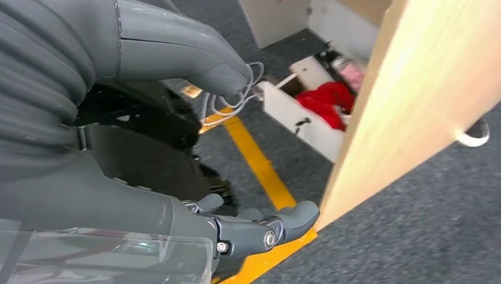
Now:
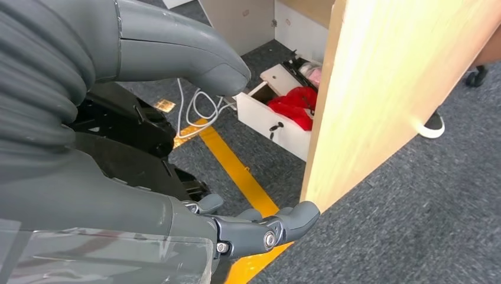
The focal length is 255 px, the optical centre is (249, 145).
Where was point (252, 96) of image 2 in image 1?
[280, 87]
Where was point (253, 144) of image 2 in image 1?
[278, 137]
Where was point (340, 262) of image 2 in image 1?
[357, 267]
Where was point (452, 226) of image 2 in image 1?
[485, 244]
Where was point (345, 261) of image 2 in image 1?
[362, 266]
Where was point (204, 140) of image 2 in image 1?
[228, 129]
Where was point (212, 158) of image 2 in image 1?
[235, 148]
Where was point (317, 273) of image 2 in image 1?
[332, 275]
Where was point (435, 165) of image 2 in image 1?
[472, 177]
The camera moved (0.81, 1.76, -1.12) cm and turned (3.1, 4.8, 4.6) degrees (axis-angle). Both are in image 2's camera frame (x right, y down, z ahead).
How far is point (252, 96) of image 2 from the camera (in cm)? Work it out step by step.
Same point in image 1: (280, 87)
Lens distortion: small
With the camera's turn undone = (280, 87) rotated by (-3.1, -4.8, -4.6) degrees = (254, 100)
Disparity in y = 100 − 96 = 4 px, too small to triangulate
Depth by eye ≈ 80.4 cm
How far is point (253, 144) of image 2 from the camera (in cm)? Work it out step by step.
Same point in image 1: (278, 137)
Lens distortion: small
With the camera's turn undone = (278, 137) rotated by (-3.1, -4.8, -4.6) degrees = (256, 149)
Disparity in y = 149 − 144 = 5 px, too small to triangulate
Depth by eye ≈ 82.3 cm
